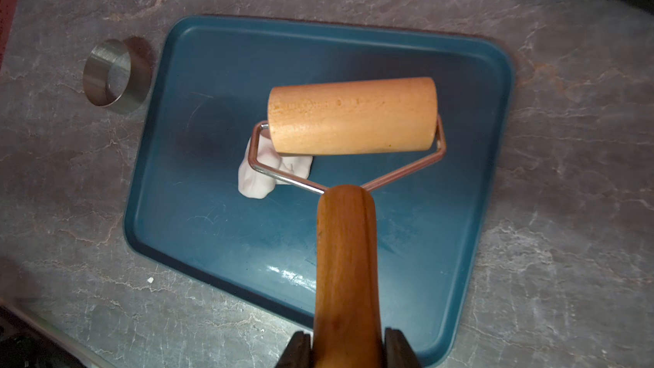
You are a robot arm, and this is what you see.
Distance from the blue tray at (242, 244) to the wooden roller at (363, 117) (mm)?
Roughly 201 millimetres in a straight line.
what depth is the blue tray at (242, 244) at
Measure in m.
Around 0.278 metres.
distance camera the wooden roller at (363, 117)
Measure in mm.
Somewhere near 142 millimetres.
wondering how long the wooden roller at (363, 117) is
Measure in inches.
About 3.7 inches, I think.
